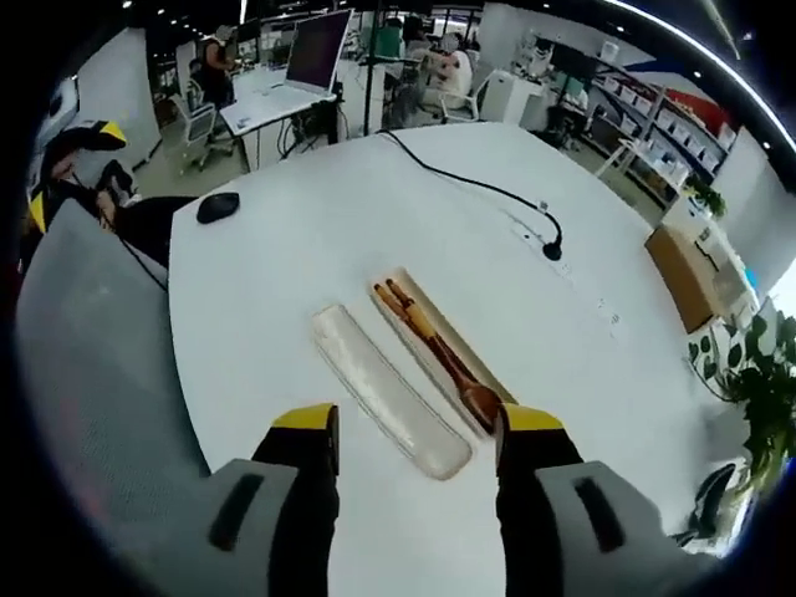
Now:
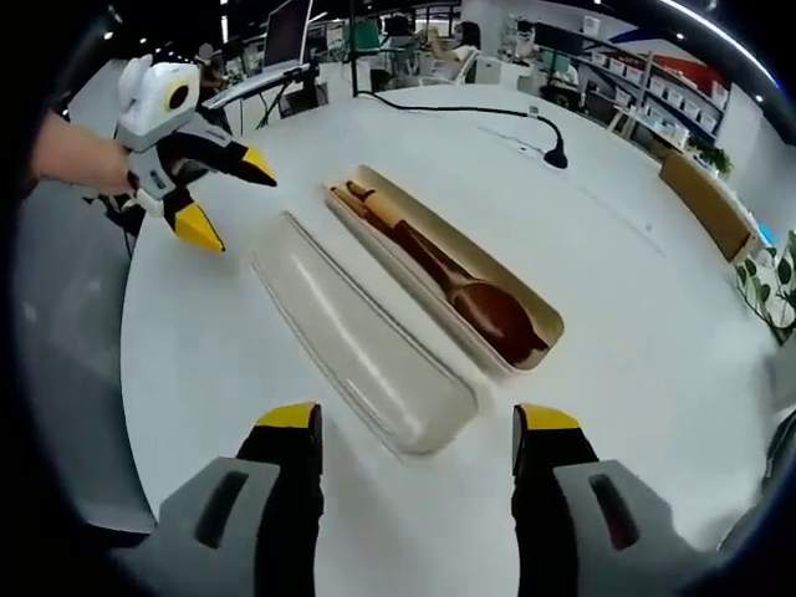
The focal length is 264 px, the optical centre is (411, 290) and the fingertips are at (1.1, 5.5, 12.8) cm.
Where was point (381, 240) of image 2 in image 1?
[414, 342]
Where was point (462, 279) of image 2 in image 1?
[470, 382]
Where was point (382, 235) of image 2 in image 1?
[417, 339]
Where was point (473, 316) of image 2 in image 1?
[474, 409]
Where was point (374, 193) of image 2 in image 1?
[413, 303]
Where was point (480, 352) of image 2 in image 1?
[476, 429]
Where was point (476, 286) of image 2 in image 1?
[479, 388]
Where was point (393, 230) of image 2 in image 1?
[428, 340]
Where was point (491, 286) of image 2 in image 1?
[488, 389]
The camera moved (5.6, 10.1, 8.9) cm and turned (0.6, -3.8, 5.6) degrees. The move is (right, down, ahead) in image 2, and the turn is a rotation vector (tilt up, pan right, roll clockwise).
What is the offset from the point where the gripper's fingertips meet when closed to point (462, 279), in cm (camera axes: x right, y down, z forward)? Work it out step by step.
In image 1: (470, 382)
Lens distortion: too large to triangulate
Depth ≈ 16.8 cm
Right of the camera = (x - centre x) × depth / focal length = (462 - 411) × 16.8 / 264 = 3.2 cm
Down from the camera = (y - centre y) × depth / focal length = (279 - 290) × 16.8 / 264 = -0.7 cm
From the fingertips = (right, down, depth) - fingertips = (3.2, -0.7, 16.8) - (1.1, 5.5, 12.8) = (2.1, -6.2, 4.0) cm
Between the fingers? no
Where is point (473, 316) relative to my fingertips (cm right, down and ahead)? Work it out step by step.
In image 1: (474, 409)
Lens distortion: too large to triangulate
Depth ≈ 14.8 cm
Right of the camera = (x - centre x) × depth / focal length = (473 - 411) × 14.8 / 264 = 3.5 cm
Down from the camera = (y - centre y) × depth / focal length = (316 - 290) × 14.8 / 264 = 1.5 cm
From the fingertips = (right, down, depth) - fingertips = (3.5, 1.5, 14.8) - (1.1, 5.5, 12.8) = (2.4, -4.0, 2.0) cm
Between the fingers? no
